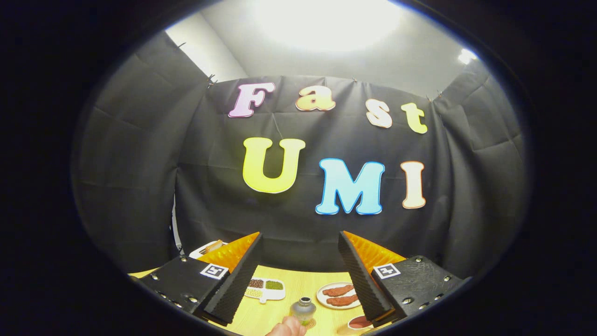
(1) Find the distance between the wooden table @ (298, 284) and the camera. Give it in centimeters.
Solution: It's about 44.7cm away.
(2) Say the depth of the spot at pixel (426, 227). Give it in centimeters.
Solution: 66.7cm or so.
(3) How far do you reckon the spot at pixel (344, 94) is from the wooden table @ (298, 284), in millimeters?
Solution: Somewhere around 1194mm.
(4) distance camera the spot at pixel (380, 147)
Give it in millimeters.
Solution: It's roughly 768mm from the lens.
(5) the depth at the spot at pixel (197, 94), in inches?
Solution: Around 31.0in.
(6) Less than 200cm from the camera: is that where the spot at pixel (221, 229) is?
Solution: yep
